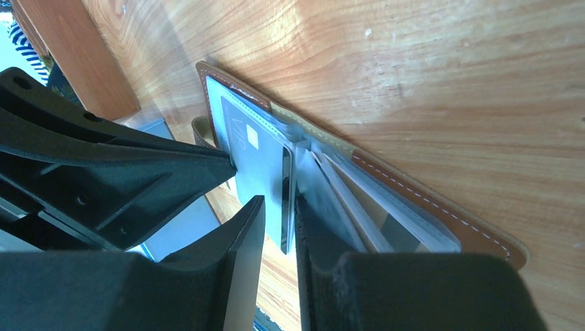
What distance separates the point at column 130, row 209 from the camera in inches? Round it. 7 inches
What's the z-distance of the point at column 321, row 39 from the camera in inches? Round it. 4 inches
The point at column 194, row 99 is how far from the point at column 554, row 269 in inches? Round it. 8 inches
